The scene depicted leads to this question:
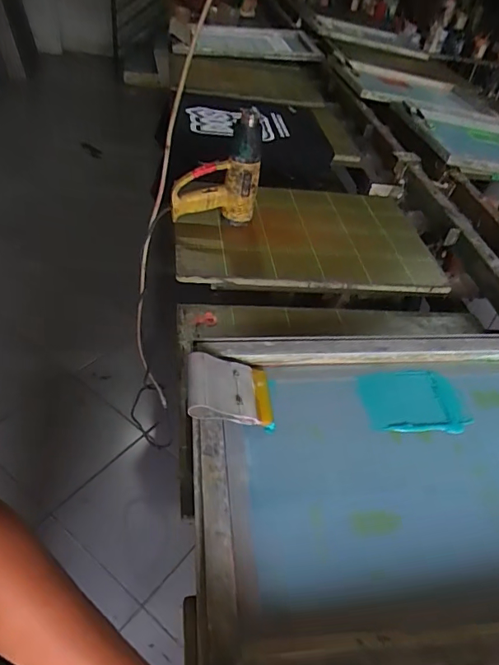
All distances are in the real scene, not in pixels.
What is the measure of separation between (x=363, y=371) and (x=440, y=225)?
2.274ft

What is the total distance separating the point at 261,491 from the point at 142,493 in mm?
1031

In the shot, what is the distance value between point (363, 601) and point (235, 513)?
0.173 metres

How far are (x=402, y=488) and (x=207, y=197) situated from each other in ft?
2.253

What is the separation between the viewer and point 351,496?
617 mm

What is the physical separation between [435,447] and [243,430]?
0.275 meters

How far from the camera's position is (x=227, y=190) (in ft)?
3.302

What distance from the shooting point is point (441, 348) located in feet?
2.623

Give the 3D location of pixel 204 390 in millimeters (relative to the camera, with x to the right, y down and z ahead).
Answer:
(-63, 81, 665)

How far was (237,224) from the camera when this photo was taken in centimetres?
105.5

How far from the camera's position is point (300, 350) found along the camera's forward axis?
0.764 metres

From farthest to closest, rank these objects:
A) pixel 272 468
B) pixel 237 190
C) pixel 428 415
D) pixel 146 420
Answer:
pixel 146 420 → pixel 237 190 → pixel 428 415 → pixel 272 468

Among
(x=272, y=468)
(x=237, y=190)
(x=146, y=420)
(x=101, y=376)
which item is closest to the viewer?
(x=272, y=468)

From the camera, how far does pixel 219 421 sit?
651 mm

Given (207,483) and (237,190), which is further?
(237,190)

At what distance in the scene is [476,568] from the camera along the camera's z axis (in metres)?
0.565

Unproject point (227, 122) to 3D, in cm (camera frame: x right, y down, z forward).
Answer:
(-6.8, -65.2, 147.7)

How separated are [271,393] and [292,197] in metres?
0.650

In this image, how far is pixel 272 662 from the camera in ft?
1.479

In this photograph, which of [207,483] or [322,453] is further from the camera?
[322,453]

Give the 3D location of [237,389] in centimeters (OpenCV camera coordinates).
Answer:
(-1.7, 8.3, 68.9)

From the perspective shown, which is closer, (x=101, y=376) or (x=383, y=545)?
(x=383, y=545)

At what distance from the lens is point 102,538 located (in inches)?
59.02
